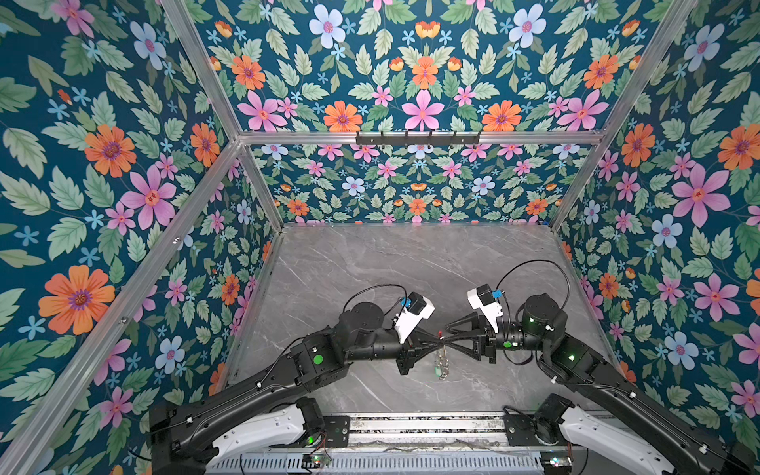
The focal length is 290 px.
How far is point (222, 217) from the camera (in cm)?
90.9
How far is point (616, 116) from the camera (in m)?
0.888
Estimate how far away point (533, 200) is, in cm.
117.9
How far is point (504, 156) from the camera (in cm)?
103.2
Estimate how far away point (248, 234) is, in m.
1.063
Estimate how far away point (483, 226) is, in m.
1.233
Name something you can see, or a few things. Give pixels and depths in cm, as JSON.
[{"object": "black hook rail", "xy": [430, 139], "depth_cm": 93.3}, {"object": "aluminium base rail", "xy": [472, 429], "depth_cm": 76.8}]
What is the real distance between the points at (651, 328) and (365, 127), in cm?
102.7
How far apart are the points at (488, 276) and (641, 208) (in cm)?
49.2
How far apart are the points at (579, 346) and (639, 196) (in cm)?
57.3
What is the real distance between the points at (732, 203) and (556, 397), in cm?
55.5
